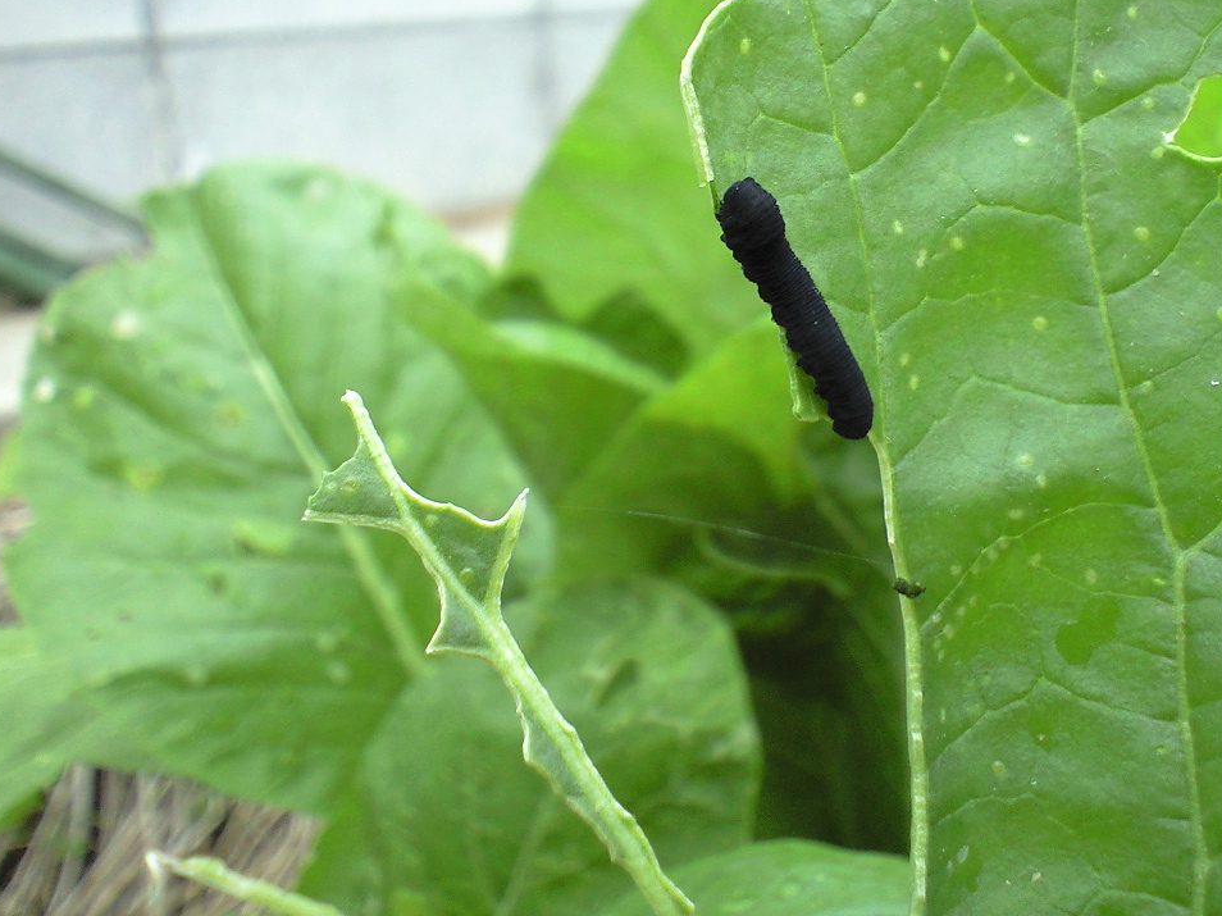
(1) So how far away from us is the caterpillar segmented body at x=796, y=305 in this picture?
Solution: Along the camera's viewing axis, the caterpillar segmented body at x=796, y=305 is 101 millimeters out.
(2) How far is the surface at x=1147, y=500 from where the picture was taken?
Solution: In this image, the depth of the surface at x=1147, y=500 is roughly 101 millimeters.
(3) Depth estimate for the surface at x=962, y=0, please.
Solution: The image puts the surface at x=962, y=0 at a depth of 102 millimeters.
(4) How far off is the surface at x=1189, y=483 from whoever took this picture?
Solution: The surface at x=1189, y=483 appears at a camera distance of 100 millimeters.
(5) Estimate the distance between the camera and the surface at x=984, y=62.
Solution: The surface at x=984, y=62 has a depth from the camera of 102 millimeters.
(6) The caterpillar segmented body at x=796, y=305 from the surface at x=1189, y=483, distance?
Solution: Straight-line distance, the caterpillar segmented body at x=796, y=305 to the surface at x=1189, y=483: 25 millimeters.
